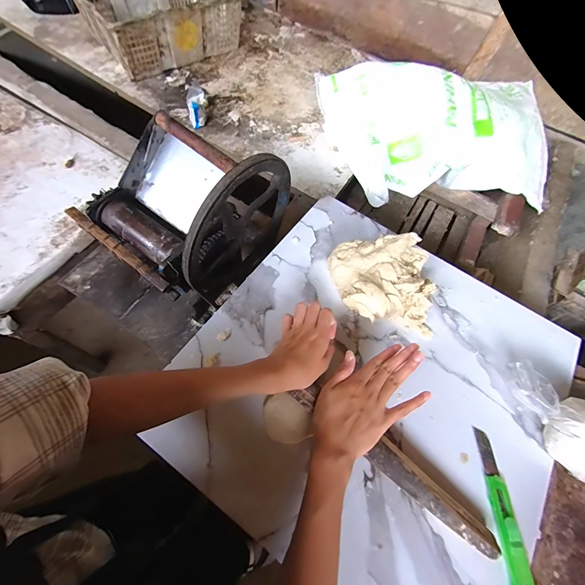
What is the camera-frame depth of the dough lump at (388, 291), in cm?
44.9
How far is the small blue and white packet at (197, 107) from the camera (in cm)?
90.8
